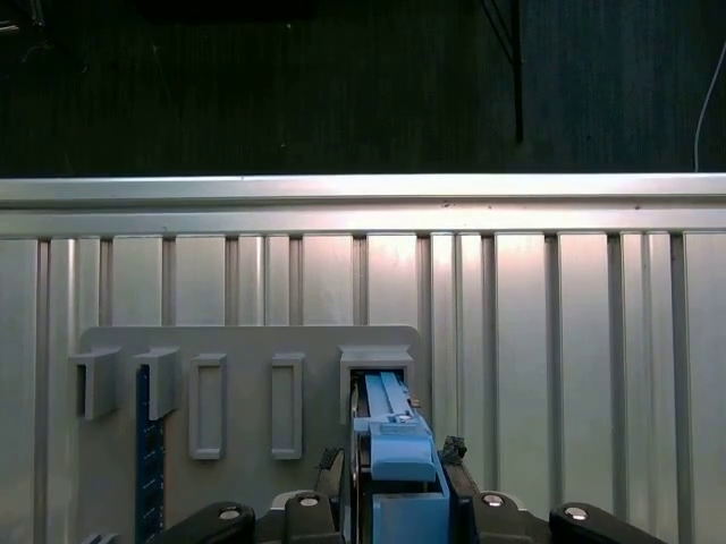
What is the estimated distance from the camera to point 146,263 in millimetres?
275

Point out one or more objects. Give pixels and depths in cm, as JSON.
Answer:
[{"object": "thin blue circuit strip", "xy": [143, 455], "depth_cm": 24.2}]

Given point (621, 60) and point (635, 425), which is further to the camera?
point (621, 60)

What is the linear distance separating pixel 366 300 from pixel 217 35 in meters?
1.072

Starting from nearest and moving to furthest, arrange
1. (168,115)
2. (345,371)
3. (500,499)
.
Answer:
(500,499) → (345,371) → (168,115)

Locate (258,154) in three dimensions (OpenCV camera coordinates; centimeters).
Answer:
(-25.4, -29.6, 108.3)

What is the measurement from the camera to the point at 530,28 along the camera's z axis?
1.115m

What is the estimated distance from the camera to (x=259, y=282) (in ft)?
0.906

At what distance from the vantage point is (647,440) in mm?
274

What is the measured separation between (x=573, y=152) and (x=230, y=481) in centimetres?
111.7

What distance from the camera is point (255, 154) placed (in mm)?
1083

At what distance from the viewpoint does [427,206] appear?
279mm

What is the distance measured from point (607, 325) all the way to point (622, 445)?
2.93 inches

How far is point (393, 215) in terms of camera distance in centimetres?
27.8

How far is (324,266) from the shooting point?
10.89 inches

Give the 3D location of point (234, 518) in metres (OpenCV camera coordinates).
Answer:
(-0.029, 0.055, 0.101)

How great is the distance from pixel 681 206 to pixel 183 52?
1.147 meters

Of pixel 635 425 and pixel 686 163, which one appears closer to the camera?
pixel 635 425
